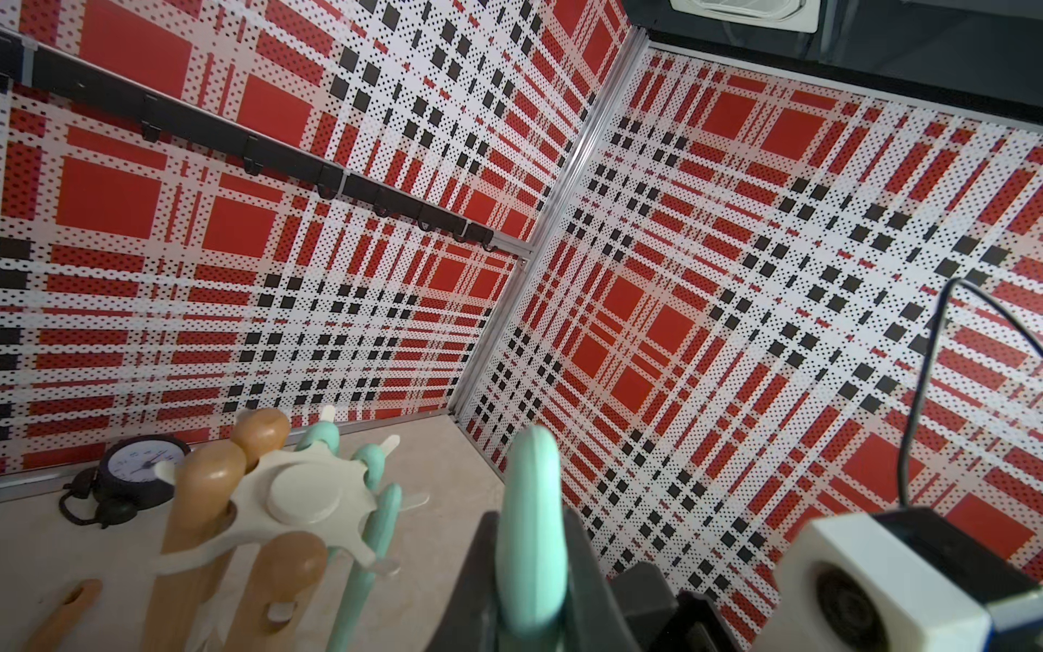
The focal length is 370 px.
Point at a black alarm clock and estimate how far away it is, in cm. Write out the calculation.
Pixel: (125, 485)
Edges: (109, 449), (139, 510)
Size in the image = sqrt((139 - 109)^2 + (510 - 449)^2) = 68 px
Actual size: about 8.4 cm
Distance = focal length * actual size / size in the image = 370 * 8.4 / 68 = 45.7 cm
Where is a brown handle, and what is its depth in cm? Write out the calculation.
Pixel: (288, 571)
Edges: (247, 584), (306, 607)
Size in the image = sqrt((306 - 247)^2 + (607 - 584)^2) = 63 px
Actual size: about 2.0 cm
Distance = focal length * actual size / size in the image = 370 * 2.0 / 63 = 11.7 cm
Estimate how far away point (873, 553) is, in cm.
10.4
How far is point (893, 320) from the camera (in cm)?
54.5
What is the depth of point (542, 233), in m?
0.887
